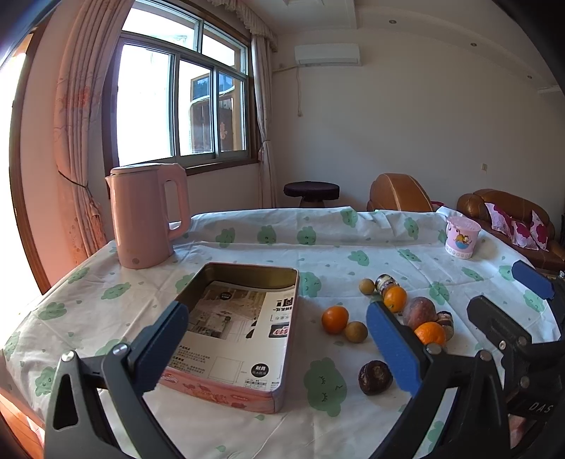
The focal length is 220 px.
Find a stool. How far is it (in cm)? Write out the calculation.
Location: (313, 193)
Edge pixels: (285, 194), (339, 194)
Size in the image = 339 - 285 = 54 px
True size ≈ 56.3 cm
Depth = focal length · true size / size in the image = 220 · 56.3 / 54 = 229.4 cm
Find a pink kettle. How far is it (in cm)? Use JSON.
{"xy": [144, 234], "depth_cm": 39.2}
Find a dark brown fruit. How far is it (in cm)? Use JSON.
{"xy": [375, 376], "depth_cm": 16.4}
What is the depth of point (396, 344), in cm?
7.3
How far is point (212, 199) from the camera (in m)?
1.747
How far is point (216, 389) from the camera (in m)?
0.147
